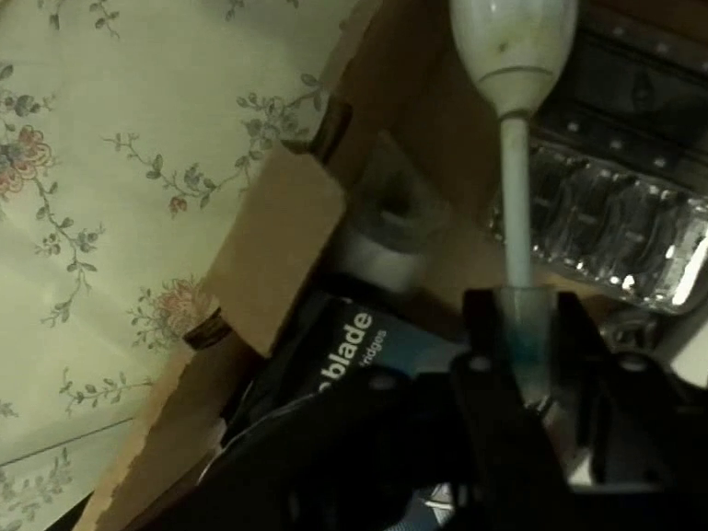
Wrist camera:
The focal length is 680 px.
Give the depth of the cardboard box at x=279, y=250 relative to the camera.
About 19.9cm from the camera.
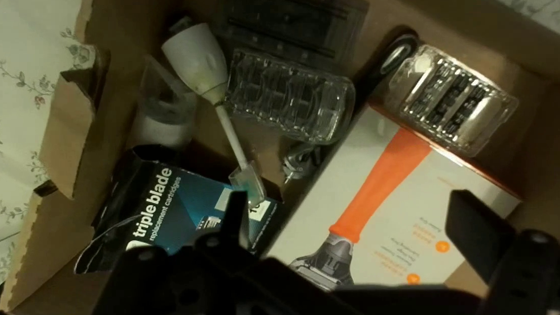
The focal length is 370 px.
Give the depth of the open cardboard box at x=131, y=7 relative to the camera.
About 19.8cm from the camera.
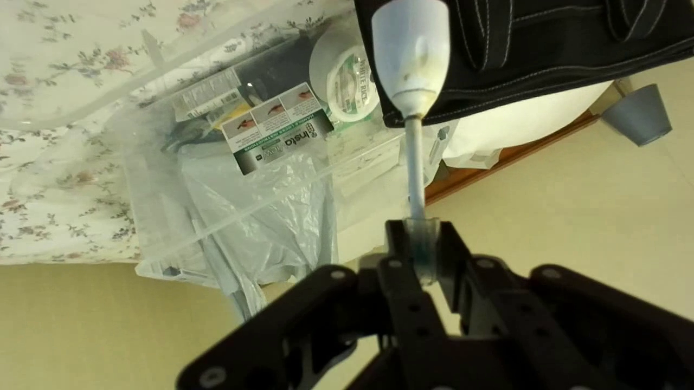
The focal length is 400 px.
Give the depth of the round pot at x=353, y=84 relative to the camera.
About 70.2cm from the camera.
